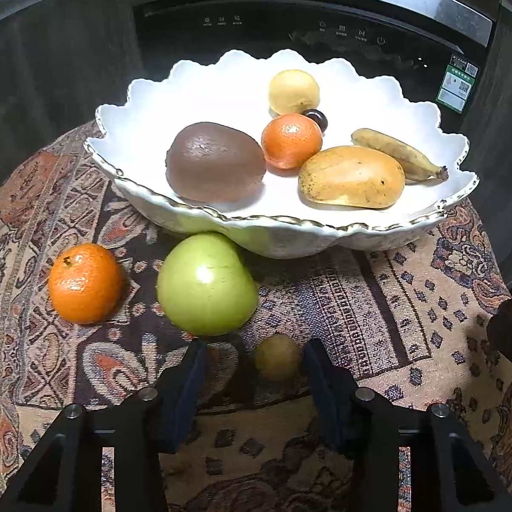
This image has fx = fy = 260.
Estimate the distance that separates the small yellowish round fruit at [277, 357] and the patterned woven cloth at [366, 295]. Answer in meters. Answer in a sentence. As the crow flies, the small yellowish round fruit at [277, 357] to the patterned woven cloth at [366, 295] is 0.070 meters.
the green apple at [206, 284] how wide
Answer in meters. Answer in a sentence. To grasp the green apple at [206, 284], the gripper must open about 0.042 meters.
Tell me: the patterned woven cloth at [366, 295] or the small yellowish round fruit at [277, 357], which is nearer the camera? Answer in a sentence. Between the patterned woven cloth at [366, 295] and the small yellowish round fruit at [277, 357], the one that comes first in depth is the small yellowish round fruit.
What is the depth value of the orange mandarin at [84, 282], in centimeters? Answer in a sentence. The orange mandarin at [84, 282] lies at roughly 11.5 centimeters from the camera.
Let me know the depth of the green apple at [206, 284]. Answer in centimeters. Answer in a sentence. The green apple at [206, 284] is at a depth of 10.6 centimeters.
